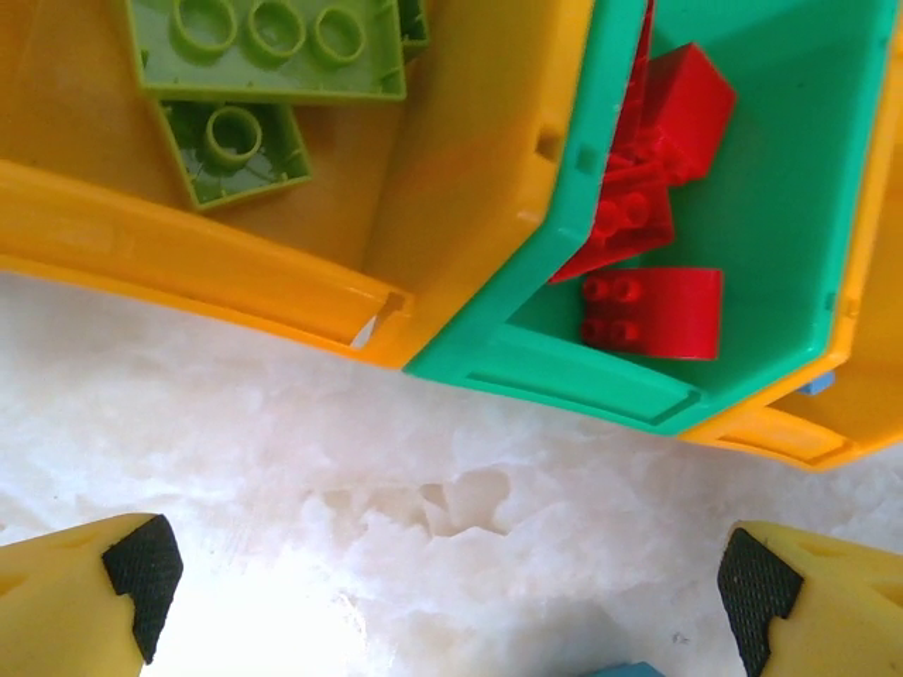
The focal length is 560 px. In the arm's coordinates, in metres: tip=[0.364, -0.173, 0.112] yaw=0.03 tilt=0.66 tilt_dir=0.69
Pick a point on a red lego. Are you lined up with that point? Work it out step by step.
Red lego: at (644, 310)
Going straight down, the gripper lands at: (286, 433)
Gap right in the picture ≈ 0.120 m
Gap up in the picture ≈ 0.039 m
Picture right, in the arm's axes = (cos(yaw), sin(yaw)) = (cos(0.03), sin(0.03)) = (1.000, 0.030)
Picture up, in the arm's axes = (-sin(yaw), cos(yaw)) = (-0.030, 1.000)
Move = gap right · picture right + gap up · picture up = 0.120 · (1.000, 0.030) + 0.039 · (-0.030, 1.000) = (0.119, 0.043) m
Goal = tip + move = (0.364, -0.173) + (0.119, 0.043) = (0.483, -0.130) m
Distance to move = √(0.119² + 0.043²) = 0.127 m
Lined up (within 0.02 m)? 0.127 ≥ 0.02, so no
